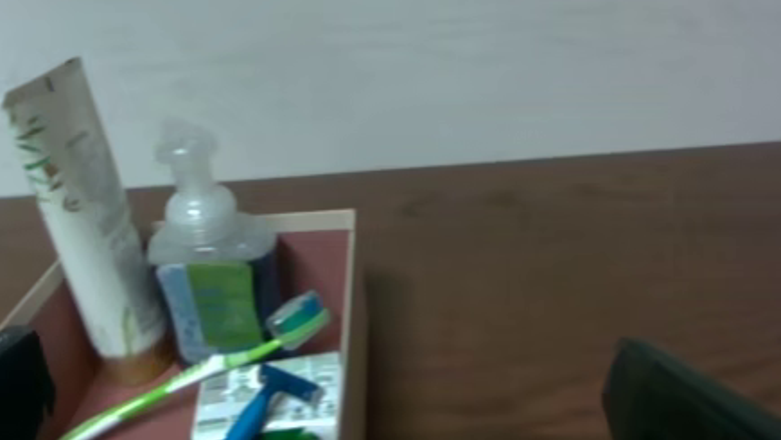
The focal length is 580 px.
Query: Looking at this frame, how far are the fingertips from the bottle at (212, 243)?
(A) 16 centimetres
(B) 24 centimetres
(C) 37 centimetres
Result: B
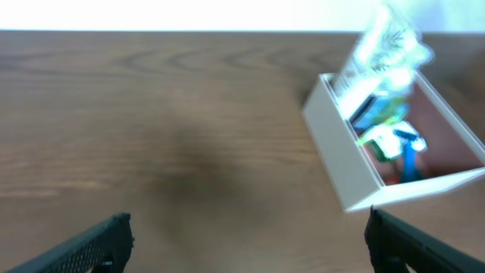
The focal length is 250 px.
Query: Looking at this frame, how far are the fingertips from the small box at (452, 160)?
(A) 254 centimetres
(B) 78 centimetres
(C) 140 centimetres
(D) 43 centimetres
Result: D
